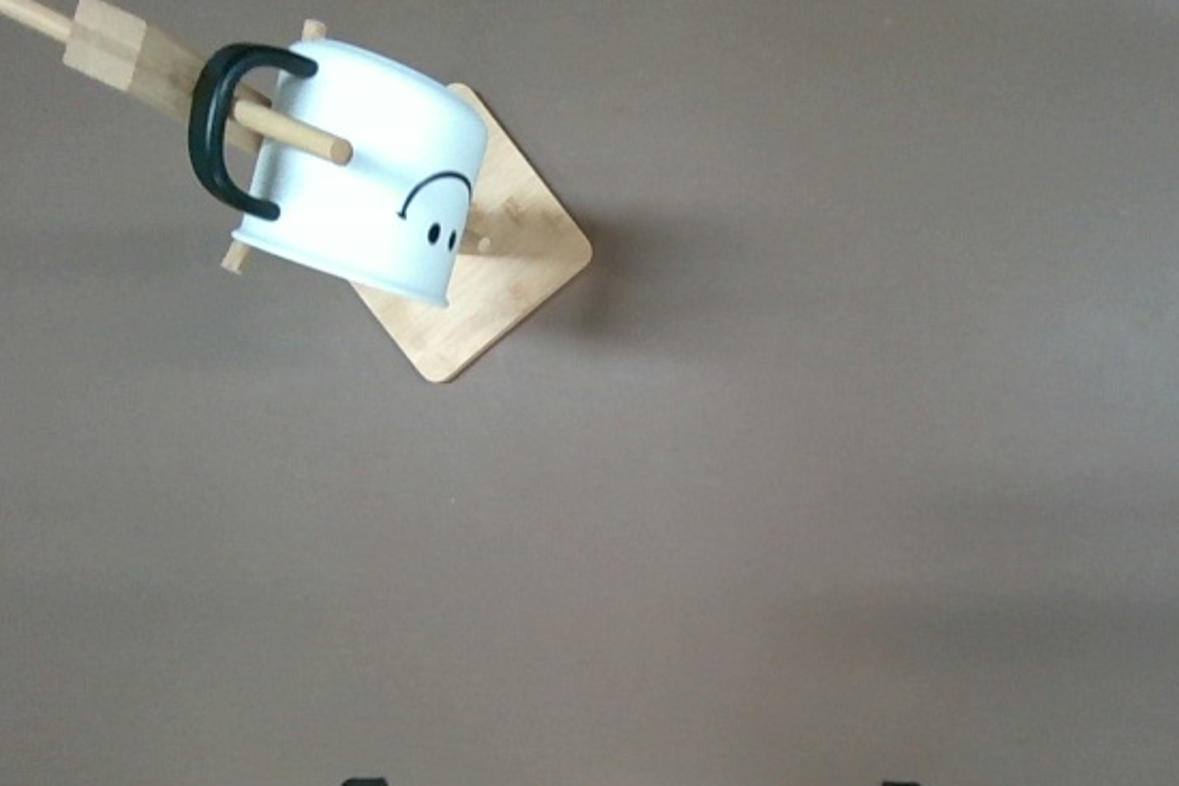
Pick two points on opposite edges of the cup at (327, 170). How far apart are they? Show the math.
Physical size ≈ 8.5 cm
Opposite edges: (301, 261), (364, 50)
Size in pixels = √((364 - 301)² + (261 - 50)²) = 220 px
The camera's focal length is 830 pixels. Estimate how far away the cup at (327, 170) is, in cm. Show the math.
Depth = focal length × physical size / size in pixels = 830 × 8.5 / 220 = 32.1 cm
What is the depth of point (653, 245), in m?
0.612
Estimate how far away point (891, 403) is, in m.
0.612
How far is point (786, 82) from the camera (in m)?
0.589
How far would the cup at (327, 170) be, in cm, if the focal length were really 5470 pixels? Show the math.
Depth = focal length × physical size / size in pixels = 5470 × 8.5 / 220 = 211.3 cm
